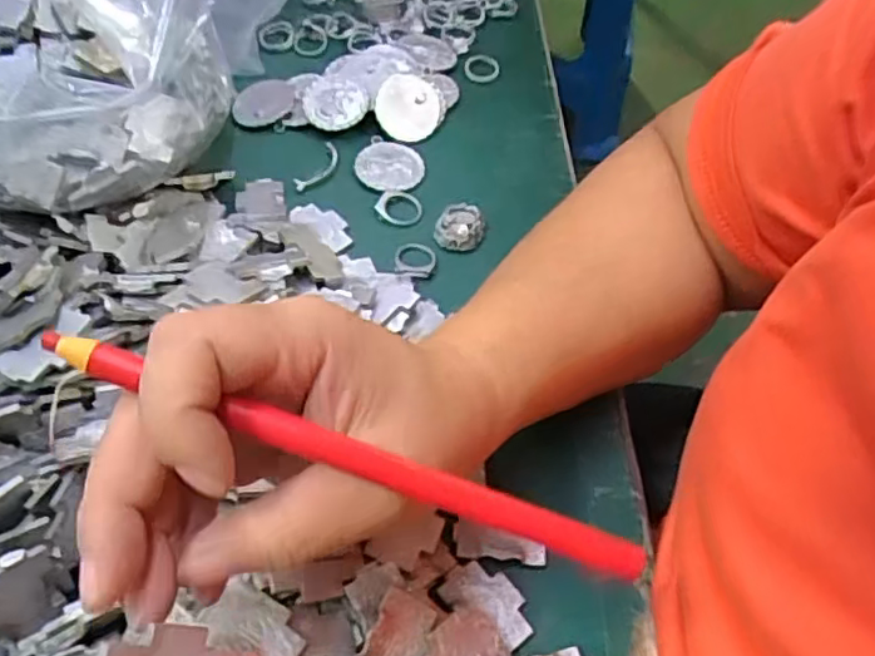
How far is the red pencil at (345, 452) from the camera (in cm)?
18.9
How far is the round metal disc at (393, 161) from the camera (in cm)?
41.1
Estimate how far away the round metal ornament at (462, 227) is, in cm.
38.3
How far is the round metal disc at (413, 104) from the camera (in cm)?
41.7
